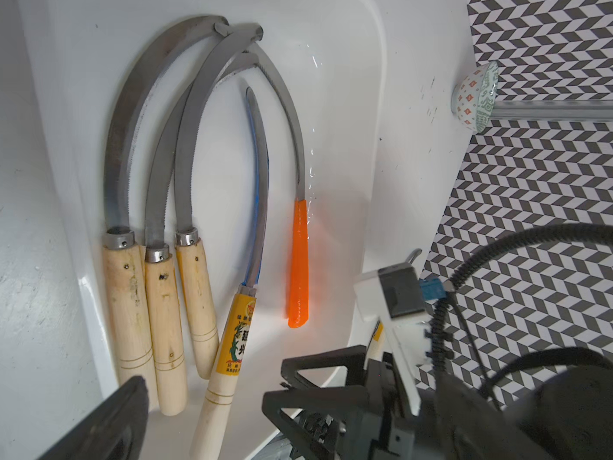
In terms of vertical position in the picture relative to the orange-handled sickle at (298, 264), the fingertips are further down.
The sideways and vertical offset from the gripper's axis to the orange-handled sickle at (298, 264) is 1 inch to the right and 4 inches down.
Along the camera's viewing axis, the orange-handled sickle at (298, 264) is 13 inches out.
